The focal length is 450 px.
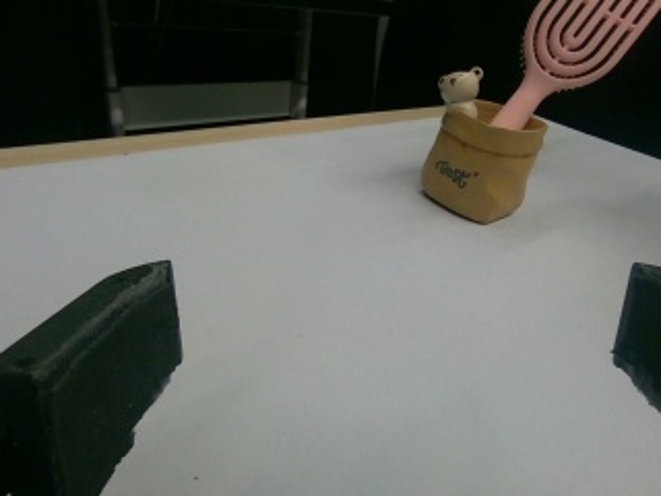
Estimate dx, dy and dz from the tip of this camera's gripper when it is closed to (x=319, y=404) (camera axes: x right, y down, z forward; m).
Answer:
(-0.021, 0.058, 0.077)

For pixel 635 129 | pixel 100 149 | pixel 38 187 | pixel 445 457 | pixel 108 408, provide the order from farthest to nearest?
pixel 635 129 → pixel 100 149 → pixel 38 187 → pixel 445 457 → pixel 108 408

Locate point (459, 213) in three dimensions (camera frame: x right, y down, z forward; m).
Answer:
(0.106, -0.028, 0.361)

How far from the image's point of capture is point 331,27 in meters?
1.934

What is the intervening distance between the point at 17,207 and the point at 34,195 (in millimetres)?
17

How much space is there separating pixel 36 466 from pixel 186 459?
0.119 metres

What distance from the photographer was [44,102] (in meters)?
1.262

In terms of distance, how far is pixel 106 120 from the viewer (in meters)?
1.553

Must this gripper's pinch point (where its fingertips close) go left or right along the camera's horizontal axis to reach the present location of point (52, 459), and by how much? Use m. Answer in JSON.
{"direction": "left", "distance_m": 0.051}

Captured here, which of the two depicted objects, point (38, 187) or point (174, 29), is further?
point (174, 29)

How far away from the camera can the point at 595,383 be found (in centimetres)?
21.7

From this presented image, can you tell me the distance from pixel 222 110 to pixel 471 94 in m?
1.688

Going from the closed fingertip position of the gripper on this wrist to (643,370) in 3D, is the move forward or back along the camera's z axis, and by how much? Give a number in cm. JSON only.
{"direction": "back", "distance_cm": 3.5}

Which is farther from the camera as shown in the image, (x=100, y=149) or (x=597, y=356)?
(x=100, y=149)

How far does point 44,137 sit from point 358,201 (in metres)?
1.289

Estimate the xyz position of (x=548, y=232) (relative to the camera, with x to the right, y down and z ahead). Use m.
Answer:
(0.178, -0.013, 0.355)

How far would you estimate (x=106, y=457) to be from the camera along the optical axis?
0.067 m

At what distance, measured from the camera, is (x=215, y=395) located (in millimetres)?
188

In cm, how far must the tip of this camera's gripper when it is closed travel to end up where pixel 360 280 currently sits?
15.7

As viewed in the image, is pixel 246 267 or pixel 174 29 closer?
pixel 246 267

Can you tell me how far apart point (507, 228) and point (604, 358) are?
0.140 m

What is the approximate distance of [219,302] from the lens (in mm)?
238

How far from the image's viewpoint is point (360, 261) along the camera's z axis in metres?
0.286

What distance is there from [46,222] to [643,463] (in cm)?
33.8

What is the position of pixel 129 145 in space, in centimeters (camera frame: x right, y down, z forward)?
(-19.7, -10.0, 45.2)

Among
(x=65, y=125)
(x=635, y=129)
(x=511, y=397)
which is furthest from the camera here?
(x=65, y=125)

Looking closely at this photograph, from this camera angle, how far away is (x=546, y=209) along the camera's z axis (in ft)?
1.287
